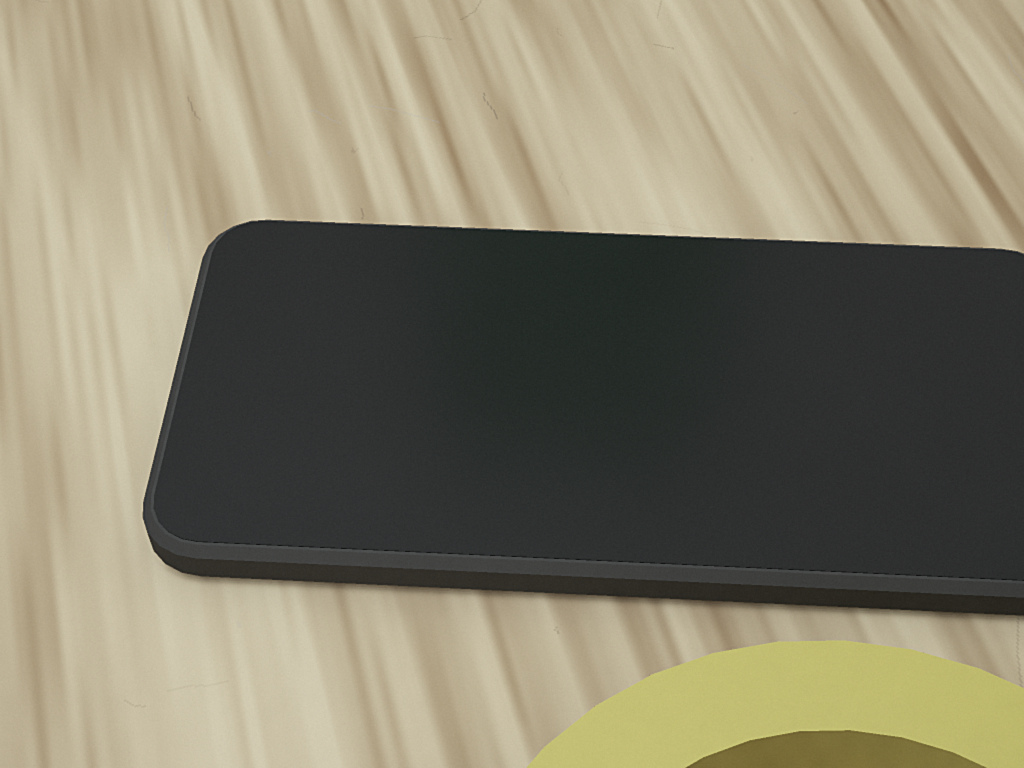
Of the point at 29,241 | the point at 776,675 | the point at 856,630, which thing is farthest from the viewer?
the point at 29,241

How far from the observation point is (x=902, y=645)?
249 millimetres

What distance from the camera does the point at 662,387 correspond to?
27.1cm

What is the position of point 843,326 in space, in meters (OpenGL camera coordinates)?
(0.056, 0.010, -0.279)

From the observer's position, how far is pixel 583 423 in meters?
0.266

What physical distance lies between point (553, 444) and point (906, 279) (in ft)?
0.233

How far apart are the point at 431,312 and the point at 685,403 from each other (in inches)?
1.82

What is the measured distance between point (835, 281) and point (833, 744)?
9.5 centimetres

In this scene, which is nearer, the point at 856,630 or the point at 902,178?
the point at 856,630

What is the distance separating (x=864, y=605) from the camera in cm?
25.1

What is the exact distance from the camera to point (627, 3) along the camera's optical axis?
0.347 m

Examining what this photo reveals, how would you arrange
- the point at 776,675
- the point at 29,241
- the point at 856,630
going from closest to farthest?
1. the point at 776,675
2. the point at 856,630
3. the point at 29,241

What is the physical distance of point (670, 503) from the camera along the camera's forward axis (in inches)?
10.08

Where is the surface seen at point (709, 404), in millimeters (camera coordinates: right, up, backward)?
(32, -3, -268)

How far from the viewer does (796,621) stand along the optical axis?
25.2cm

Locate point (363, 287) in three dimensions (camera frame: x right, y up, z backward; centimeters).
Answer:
(-2.6, 1.7, -28.5)

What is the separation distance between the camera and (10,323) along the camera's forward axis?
29.1cm

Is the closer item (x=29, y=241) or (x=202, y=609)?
(x=202, y=609)

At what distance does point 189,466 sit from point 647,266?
0.282 ft

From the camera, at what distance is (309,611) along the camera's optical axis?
253 millimetres

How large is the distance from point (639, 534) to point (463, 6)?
142mm

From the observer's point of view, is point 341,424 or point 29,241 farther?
point 29,241

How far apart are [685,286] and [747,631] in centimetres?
6.4
